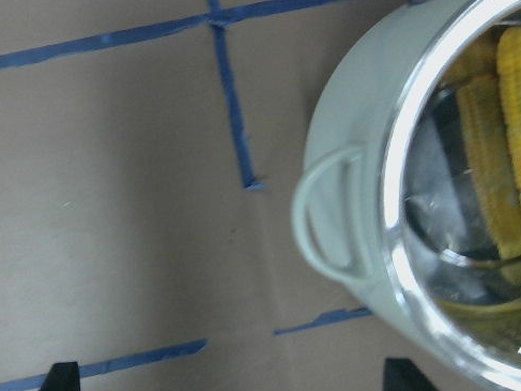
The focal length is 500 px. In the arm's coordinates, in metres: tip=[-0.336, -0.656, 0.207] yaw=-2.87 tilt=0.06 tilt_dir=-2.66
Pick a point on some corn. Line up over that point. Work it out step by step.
Corn: at (479, 106)
Where the gripper would land: (191, 242)
Gap right in the image ≈ 0.193 m
Gap up in the image ≈ 0.094 m
Image right, in the arm's axes = (cos(yaw), sin(yaw)) = (cos(-2.87), sin(-2.87)) = (-0.963, -0.268)
Image up, in the arm's axes = (-sin(yaw), cos(yaw)) = (0.268, -0.963)
Move = gap right * image right + gap up * image up = 0.193 * (-0.963, -0.268) + 0.094 * (0.268, -0.963) = (-0.161, -0.142) m
Target = tip + move = (-0.336, -0.656) + (-0.161, -0.142) = (-0.497, -0.798) m
Length of the move = sqrt((-0.161)^2 + (-0.142)^2) = 0.215 m
Lined up already (within 0.02 m)? 0.215 >= 0.02, so no
